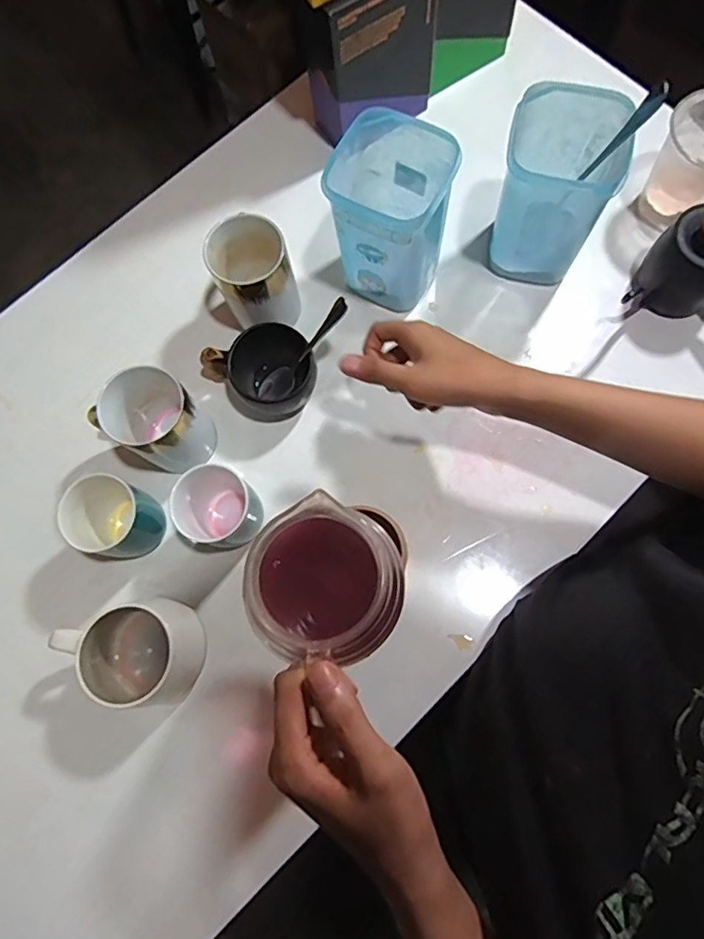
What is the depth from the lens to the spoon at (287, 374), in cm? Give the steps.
Opposite edges: (347, 304), (258, 400)
Physical span parallel to the image plane: about 12.1 cm
Span in the image = sqrt((347 - 258)^2 + (400 - 304)^2) = 131 px
Focal length: about 560 px
Depth = focal length * physical span / span in the image = 560 * 12.1 / 131 = 51.7 cm
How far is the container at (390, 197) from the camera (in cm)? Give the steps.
Opposite edges: (402, 113), (360, 297)
Physical span parallel to the image plane: about 17.6 cm
Span in the image = sqrt((402 - 360)^2 + (297 - 113)^2) = 189 px
Depth = focal length * physical span / span in the image = 560 * 17.6 / 189 = 52.1 cm
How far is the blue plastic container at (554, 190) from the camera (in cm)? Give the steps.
Opposite edges: (582, 85), (545, 285)
Physical span parallel to the image plane: about 19.0 cm
Span in the image = sqrt((582 - 545)^2 + (285 - 85)^2) = 203 px
Depth = focal length * physical span / span in the image = 560 * 19.0 / 203 = 52.4 cm
